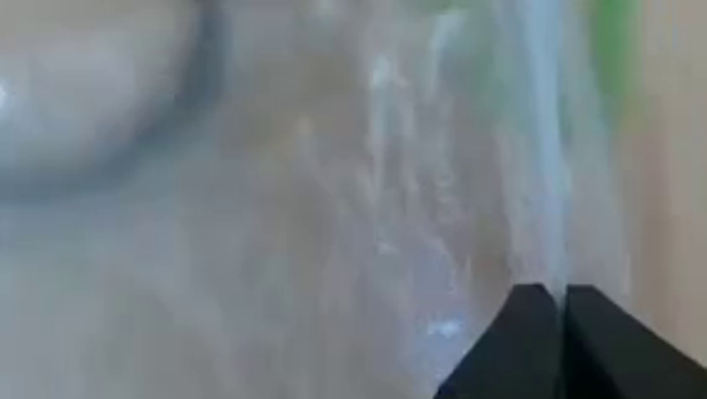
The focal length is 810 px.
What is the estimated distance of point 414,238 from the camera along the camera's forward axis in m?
0.15

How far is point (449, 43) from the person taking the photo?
145mm

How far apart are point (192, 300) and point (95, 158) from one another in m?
0.03

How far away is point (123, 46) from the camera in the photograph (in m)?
0.15

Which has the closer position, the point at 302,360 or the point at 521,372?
the point at 521,372

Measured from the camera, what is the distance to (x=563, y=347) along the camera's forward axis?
8.6cm

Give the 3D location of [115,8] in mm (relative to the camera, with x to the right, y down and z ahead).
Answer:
(-41, -34, 150)

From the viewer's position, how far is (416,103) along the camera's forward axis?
0.15m

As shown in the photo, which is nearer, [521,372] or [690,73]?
[521,372]

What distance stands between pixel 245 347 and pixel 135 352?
19 millimetres

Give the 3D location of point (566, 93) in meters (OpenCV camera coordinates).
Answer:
(0.039, -0.019, 0.144)

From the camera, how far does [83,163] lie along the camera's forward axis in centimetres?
15.0

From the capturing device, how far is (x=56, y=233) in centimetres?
15.1

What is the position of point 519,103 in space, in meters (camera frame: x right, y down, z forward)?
(0.030, -0.017, 0.144)

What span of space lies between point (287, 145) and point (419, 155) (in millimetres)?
23

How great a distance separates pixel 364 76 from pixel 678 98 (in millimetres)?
58

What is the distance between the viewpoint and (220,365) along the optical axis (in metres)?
0.15

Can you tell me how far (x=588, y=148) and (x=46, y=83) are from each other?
9.6cm

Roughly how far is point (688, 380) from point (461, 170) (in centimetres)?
7.6

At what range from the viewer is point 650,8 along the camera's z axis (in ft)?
0.47
